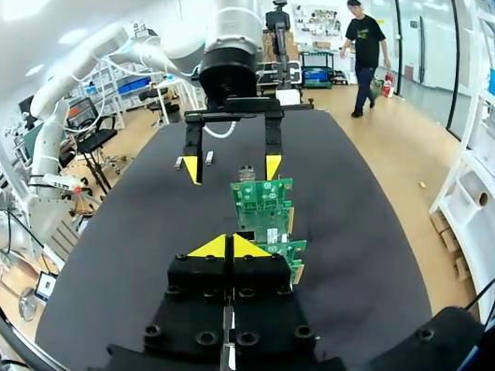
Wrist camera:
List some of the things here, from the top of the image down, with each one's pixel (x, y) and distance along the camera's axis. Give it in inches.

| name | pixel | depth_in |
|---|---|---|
| cardboard box | [319, 45] | 131.4 |
| blue storage bin | [318, 75] | 133.8 |
| blue storage bin | [142, 82] | 151.1 |
| red fire extinguisher | [388, 87] | 108.7 |
| black office chair | [172, 109] | 95.2 |
| black office chair | [83, 114] | 80.3 |
| green circuit board | [264, 212] | 8.8 |

